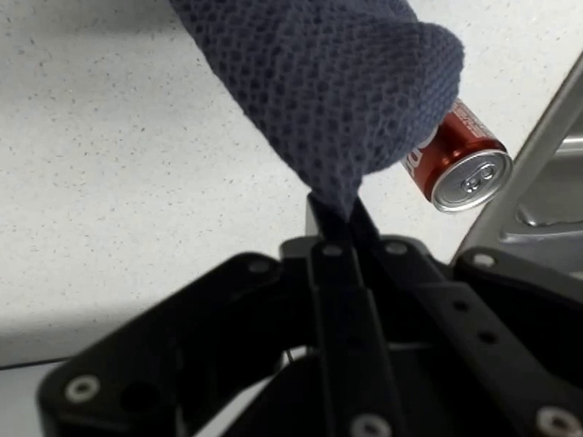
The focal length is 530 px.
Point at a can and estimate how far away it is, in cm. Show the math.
Pixel: (460, 163)
Endpoints: (425, 197), (490, 132)
Apparent size = sqrt((490 - 425)^2 + (197 - 132)^2) = 92 px
True size ≈ 5.5 cm
Distance from the camera = focal length * true size / apparent size = 530 * 5.5 / 92 = 31.7 cm
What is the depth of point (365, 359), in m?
0.082
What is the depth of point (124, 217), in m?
0.427
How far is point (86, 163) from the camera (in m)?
0.381
